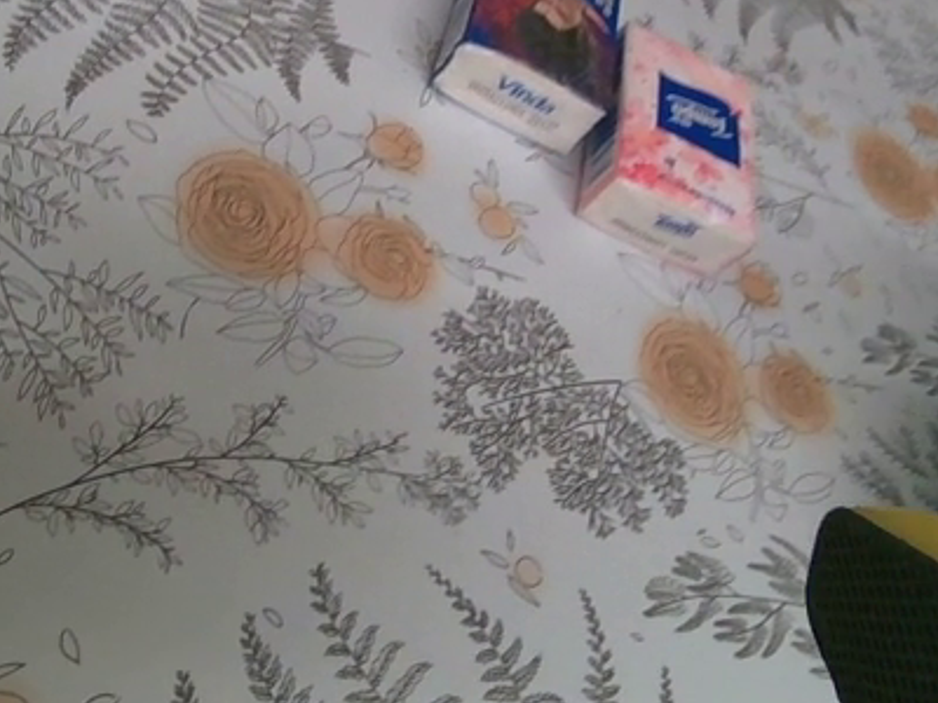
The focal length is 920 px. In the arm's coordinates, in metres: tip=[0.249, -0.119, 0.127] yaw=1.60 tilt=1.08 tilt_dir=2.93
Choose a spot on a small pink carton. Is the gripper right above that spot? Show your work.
Small pink carton: at (669, 162)
Spot straight below the gripper: (124, 681)
Error right in the picture: about 0.143 m
Error up in the picture: about 0.147 m
Picture right, in the arm's axes = (cos(yaw), sin(yaw)) = (cos(1.60), sin(1.60)) = (-0.029, 1.000)
Picture up, in the arm's axes = (-sin(yaw), cos(yaw)) = (-1.000, -0.029)
Move = error right * picture right + error up * picture up = 0.143 * (-0.029, 1.000) + 0.147 * (-1.000, -0.029) = (-0.151, 0.139) m
Goal = tip + move = (0.249, -0.119) + (-0.151, 0.139) = (0.098, 0.020) m
Distance to move = sqrt((-0.151)^2 + 0.139^2) = 0.205 m
Lined up (within 0.02 m)? 0.205 >= 0.02, so no
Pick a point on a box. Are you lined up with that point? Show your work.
Box: at (528, 57)
Spot straight below the gripper: (124, 681)
Error right in the picture: about 0.096 m
Error up in the picture: about 0.174 m
Picture right, in the arm's axes = (cos(yaw), sin(yaw)) = (cos(1.60), sin(1.60)) = (-0.029, 1.000)
Picture up, in the arm's axes = (-sin(yaw), cos(yaw)) = (-1.000, -0.029)
Move = error right * picture right + error up * picture up = 0.096 * (-0.029, 1.000) + 0.174 * (-1.000, -0.029) = (-0.177, 0.091) m
Goal = tip + move = (0.249, -0.119) + (-0.177, 0.091) = (0.072, -0.028) m
Distance to move = sqrt((-0.177)^2 + 0.091^2) = 0.199 m
Lined up (within 0.02 m)? 0.199 >= 0.02, so no
